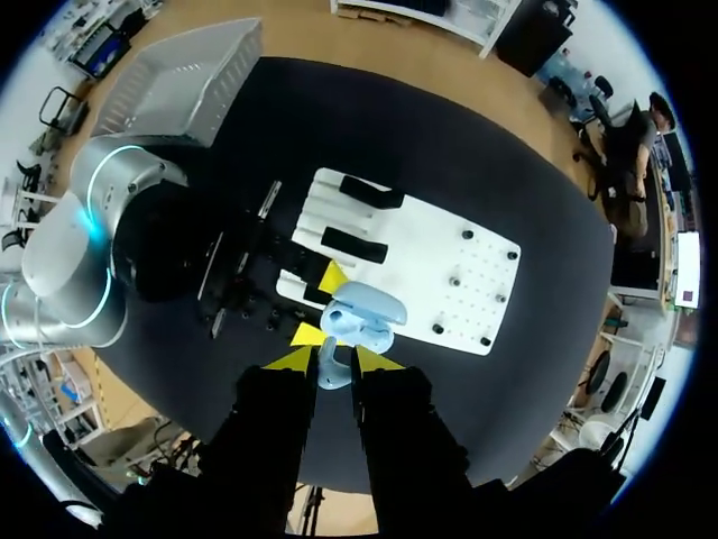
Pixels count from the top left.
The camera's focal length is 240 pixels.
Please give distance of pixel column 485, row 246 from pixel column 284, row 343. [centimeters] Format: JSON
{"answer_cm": 28.3}

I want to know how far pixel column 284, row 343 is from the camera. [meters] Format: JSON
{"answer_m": 0.276}

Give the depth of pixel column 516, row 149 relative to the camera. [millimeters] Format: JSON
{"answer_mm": 271}

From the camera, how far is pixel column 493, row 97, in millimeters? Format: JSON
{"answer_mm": 964}

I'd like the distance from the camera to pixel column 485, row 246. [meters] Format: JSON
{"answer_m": 0.268}

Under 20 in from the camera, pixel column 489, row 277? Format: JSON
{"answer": true}

